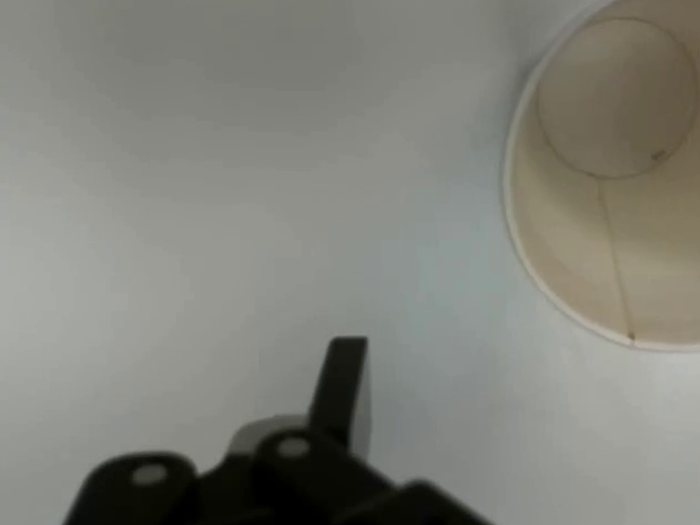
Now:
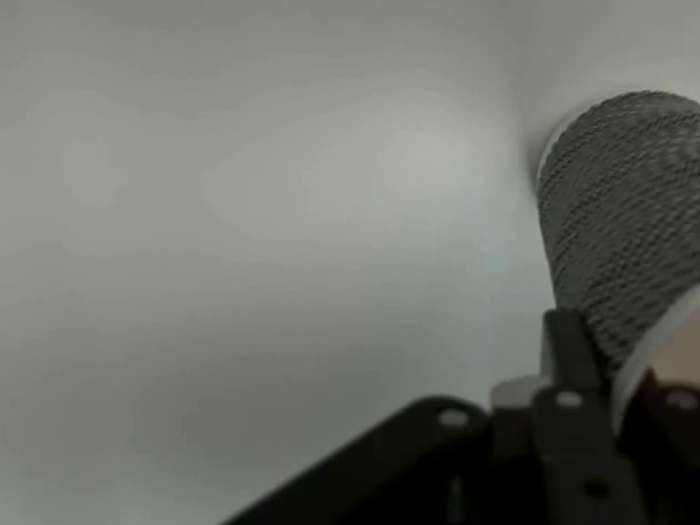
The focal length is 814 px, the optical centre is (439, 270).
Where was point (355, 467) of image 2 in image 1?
on the gripper
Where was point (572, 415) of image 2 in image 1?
on the gripper
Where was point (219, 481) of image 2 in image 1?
[292, 131]
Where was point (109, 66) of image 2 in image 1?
out of view
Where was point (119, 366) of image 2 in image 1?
out of view
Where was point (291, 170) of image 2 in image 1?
out of view
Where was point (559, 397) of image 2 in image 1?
on the gripper
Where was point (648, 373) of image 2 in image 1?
on the gripper
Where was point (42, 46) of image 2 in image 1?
out of view
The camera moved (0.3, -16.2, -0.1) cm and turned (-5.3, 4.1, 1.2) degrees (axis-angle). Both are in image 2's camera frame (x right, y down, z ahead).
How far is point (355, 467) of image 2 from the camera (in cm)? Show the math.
In image 1: it moves with the camera, so can't triangulate
Depth by eye ~ 10.9 cm
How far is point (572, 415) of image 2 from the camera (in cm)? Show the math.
In image 1: it moves with the camera, so can't triangulate
Depth by eye ~ 12.4 cm
